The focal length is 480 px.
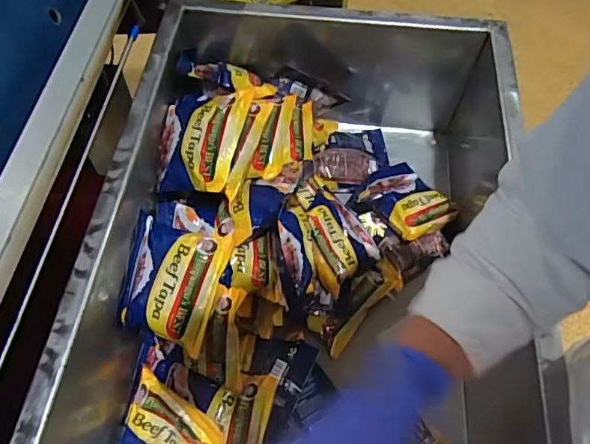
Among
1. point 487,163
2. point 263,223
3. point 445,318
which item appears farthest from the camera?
point 487,163

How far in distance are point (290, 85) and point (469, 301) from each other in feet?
1.776

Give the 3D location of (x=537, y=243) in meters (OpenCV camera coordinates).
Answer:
(0.161, 0.014, 0.320)

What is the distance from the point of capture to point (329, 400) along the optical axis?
0.654 meters

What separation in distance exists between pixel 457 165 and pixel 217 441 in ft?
2.089

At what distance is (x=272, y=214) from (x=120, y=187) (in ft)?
0.605

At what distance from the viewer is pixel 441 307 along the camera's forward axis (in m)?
0.327

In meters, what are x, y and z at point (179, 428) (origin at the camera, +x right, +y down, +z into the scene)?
(-0.141, 0.251, 0.587)

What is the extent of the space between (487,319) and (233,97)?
44.7 cm

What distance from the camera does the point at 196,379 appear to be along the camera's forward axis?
2.013 feet

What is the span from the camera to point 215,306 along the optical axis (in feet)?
1.883

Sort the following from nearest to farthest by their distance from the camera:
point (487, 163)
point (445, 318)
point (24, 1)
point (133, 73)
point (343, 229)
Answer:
1. point (445, 318)
2. point (24, 1)
3. point (343, 229)
4. point (487, 163)
5. point (133, 73)

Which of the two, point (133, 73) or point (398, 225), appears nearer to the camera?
point (398, 225)

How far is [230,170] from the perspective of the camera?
24.84 inches

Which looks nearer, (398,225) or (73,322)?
(73,322)

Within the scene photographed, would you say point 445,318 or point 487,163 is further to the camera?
point 487,163

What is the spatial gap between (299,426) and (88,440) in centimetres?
26.5

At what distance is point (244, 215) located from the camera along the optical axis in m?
0.607

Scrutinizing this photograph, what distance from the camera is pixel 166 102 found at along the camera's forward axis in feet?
2.395

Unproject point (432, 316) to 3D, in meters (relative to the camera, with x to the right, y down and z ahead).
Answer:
(0.093, 0.064, 0.325)

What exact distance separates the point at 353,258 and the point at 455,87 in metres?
0.410

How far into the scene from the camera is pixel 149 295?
583 mm

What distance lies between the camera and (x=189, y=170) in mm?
637
